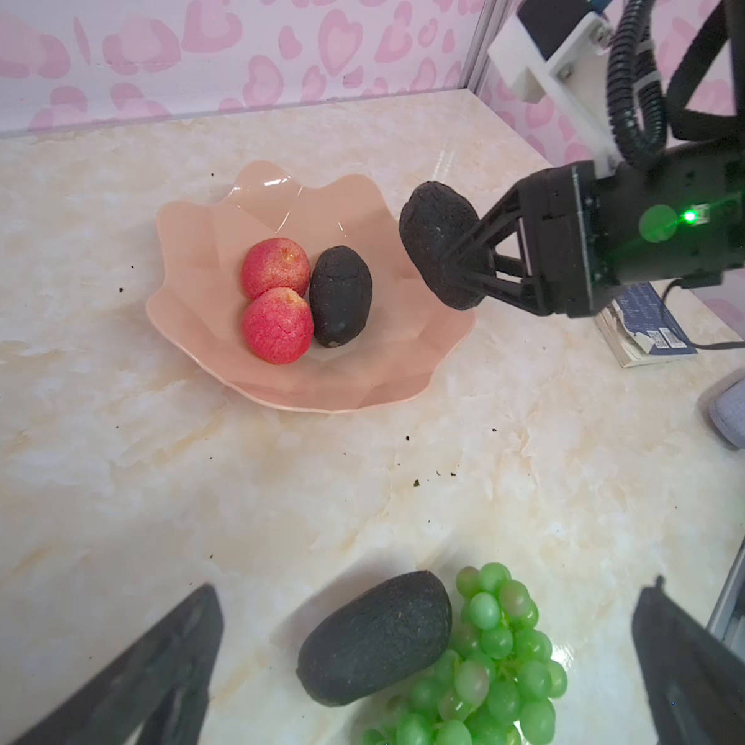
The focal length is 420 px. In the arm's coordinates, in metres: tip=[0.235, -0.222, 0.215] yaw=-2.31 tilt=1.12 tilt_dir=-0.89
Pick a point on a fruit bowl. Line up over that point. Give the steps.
Fruit bowl: pixel (374, 370)
Going straight down, the gripper lands at: (329, 663)
Offset right in the image ≈ 0.016 m
Offset up in the image ≈ 0.196 m
Image right, in the arm's axes = (cos(yaw), sin(yaw)) = (cos(-2.31), sin(-2.31)) = (-0.674, -0.739)
Image up, in the arm's axes = (-sin(yaw), cos(yaw)) = (0.739, -0.674)
Move = offset right · image right + offset up · image up = 0.016 · (-0.674, -0.739) + 0.196 · (0.739, -0.674) = (0.134, -0.144) m
Target = tip + move = (0.235, -0.222) + (0.134, -0.144) = (0.369, -0.366) m
Length of the move = √(0.134² + (-0.144)²) = 0.197 m
Lined up to begin with (within 0.02 m)? 0.197 ≥ 0.02, so no
